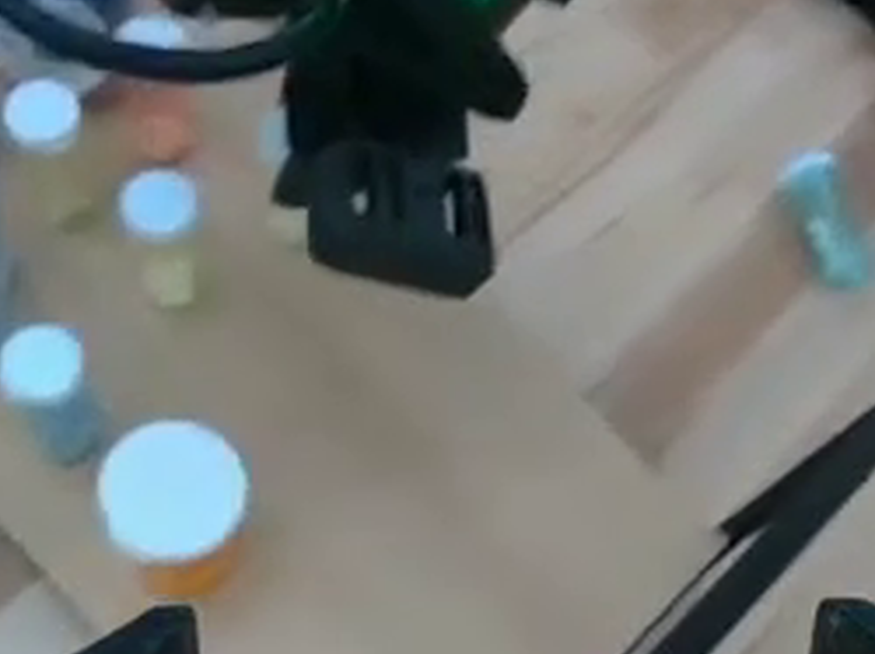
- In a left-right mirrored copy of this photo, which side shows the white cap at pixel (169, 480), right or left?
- right
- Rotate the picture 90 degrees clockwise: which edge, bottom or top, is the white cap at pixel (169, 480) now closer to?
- top
